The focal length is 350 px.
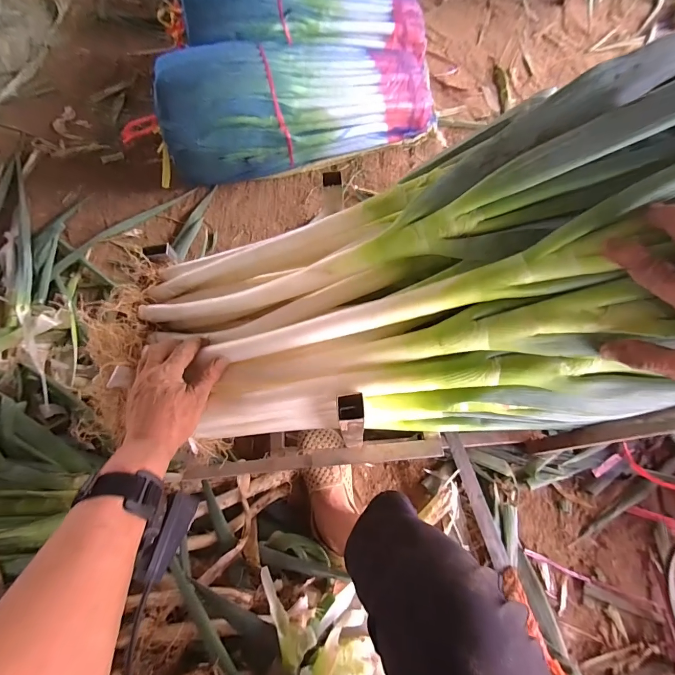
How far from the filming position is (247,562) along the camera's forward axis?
604mm

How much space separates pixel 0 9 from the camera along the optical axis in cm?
143.2

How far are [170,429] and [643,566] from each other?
85.9 centimetres

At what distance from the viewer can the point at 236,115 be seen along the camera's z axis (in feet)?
2.815

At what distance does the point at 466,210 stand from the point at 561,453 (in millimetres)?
621

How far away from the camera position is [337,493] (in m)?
0.631

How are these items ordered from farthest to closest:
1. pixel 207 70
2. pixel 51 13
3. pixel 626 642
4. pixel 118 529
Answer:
1. pixel 51 13
2. pixel 207 70
3. pixel 626 642
4. pixel 118 529

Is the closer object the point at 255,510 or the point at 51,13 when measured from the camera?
the point at 255,510

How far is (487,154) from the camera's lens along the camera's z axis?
0.313 meters

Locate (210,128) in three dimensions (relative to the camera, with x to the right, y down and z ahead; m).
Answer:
(-0.306, -0.504, 0.850)

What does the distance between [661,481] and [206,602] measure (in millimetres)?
858

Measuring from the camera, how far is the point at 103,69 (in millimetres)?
1305

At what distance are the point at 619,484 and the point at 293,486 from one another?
645 mm

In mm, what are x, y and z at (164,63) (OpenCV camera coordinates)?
(-393, -624, 802)

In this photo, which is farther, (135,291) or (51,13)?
(51,13)

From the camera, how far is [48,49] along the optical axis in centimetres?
133.5

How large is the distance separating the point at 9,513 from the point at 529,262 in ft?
2.852

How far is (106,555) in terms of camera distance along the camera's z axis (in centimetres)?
24.7

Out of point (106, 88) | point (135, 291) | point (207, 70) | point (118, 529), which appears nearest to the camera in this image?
point (118, 529)

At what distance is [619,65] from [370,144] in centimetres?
83.3

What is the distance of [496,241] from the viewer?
314mm

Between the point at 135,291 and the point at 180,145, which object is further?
the point at 180,145

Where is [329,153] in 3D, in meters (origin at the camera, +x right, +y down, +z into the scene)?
(-0.023, -0.535, 1.027)
